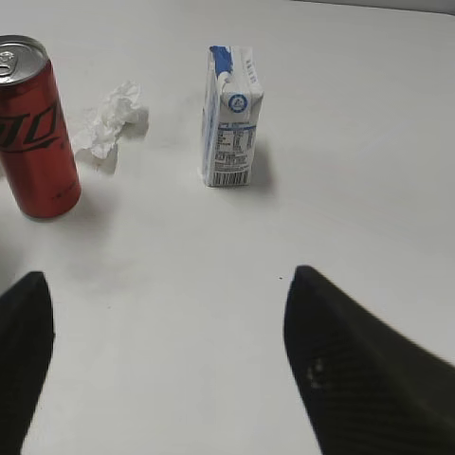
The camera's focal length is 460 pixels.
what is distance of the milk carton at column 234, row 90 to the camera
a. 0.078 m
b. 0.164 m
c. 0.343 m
c
